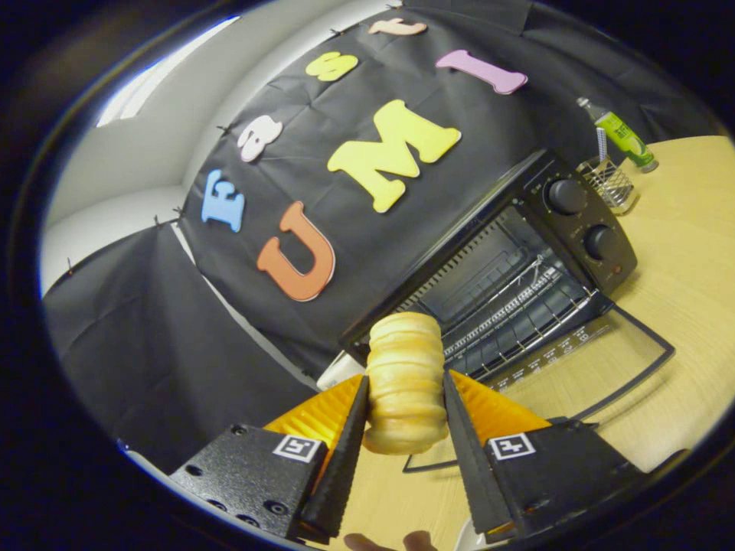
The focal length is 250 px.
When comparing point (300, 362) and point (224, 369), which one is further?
point (300, 362)

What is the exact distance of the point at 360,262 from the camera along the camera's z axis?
28.54 inches

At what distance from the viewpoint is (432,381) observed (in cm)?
12.2

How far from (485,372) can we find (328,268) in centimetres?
60.8

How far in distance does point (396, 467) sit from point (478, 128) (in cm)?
82.5

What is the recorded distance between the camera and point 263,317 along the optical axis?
91.7cm

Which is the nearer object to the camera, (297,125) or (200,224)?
(297,125)

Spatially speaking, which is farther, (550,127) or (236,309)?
(236,309)

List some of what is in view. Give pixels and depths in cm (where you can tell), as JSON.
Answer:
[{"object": "dropped glass door", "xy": [586, 360]}, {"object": "tan ridged bread roll", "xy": [406, 379], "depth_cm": 12.0}, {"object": "black toaster oven", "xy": [524, 260], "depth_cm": 35.2}, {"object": "wooden table", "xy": [693, 307]}]

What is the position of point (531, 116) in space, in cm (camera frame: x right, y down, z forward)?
(40.8, -50.6, 42.7)

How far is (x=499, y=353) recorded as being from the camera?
0.805 ft

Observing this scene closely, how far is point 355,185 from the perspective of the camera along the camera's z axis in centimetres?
71.6

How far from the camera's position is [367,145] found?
68.6 cm

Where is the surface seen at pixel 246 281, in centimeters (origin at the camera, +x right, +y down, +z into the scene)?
(-49.2, 2.1, 93.0)

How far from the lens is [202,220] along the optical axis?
1027 mm

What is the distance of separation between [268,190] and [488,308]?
88.2 cm

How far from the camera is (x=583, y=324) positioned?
7.44 inches

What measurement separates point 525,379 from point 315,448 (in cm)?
24.5
